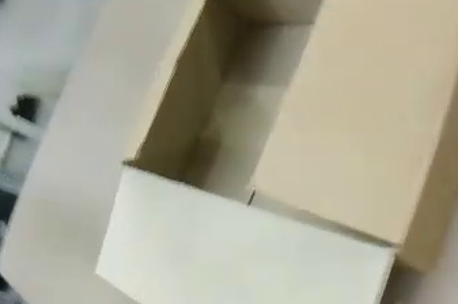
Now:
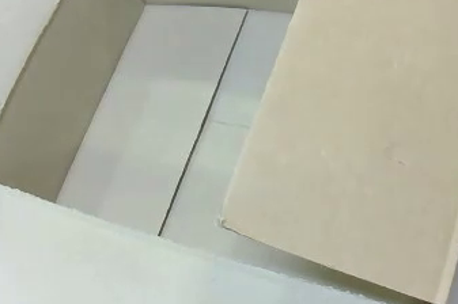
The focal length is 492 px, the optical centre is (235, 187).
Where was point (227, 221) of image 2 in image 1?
[256, 186]
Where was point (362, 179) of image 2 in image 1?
[348, 156]
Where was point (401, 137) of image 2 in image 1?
[379, 125]
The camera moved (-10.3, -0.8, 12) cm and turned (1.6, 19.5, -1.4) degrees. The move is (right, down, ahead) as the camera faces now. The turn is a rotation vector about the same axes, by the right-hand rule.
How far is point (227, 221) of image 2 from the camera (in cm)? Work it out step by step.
Same point in image 1: (256, 186)
Lens distortion: small
With the camera's turn undone = (256, 186) rotated by (-1.6, -19.5, 1.4) degrees = (84, 199)
Parallax in x = 84 - 227 = -143 px
Pixels from centre = 84 - 235 = -151 px
Depth = (focal length * move right - pixels from centre * move ahead) / parallax = (492 * (-10.3) - (-151) * 12) / (-143) = (-5067.6 - (-1812)) / (-143) = -3255.6 / (-143) = 22.8 cm
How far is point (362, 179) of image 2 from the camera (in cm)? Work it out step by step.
Same point in image 1: (348, 156)
Lens distortion: small
With the camera's turn undone = (348, 156) rotated by (-1.6, -19.5, 1.4) degrees = (179, 171)
Parallax in x = 179 - 362 = -183 px
Pixels from centre = 179 - 235 = -56 px
Depth = (focal length * move right - pixels from centre * move ahead) / parallax = (492 * (-10.3) - (-56) * 12) / (-183) = (-5067.6 - (-672)) / (-183) = -4395.6 / (-183) = 24.0 cm
